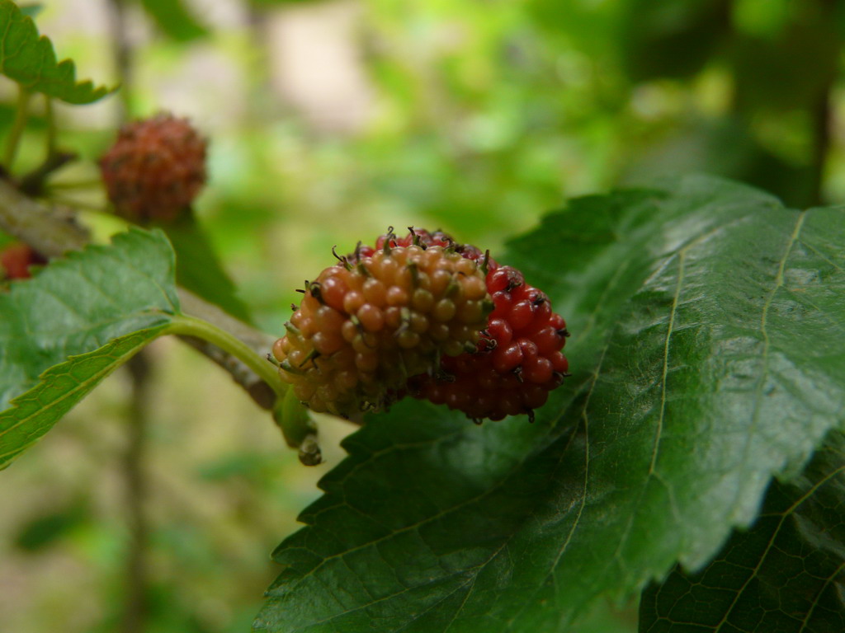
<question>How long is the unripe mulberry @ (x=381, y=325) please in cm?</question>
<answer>1.7</answer>
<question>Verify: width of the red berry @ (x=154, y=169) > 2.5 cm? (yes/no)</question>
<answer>no</answer>
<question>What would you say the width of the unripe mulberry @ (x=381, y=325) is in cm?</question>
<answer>1.1</answer>
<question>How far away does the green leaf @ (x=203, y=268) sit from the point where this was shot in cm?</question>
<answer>11.2</answer>
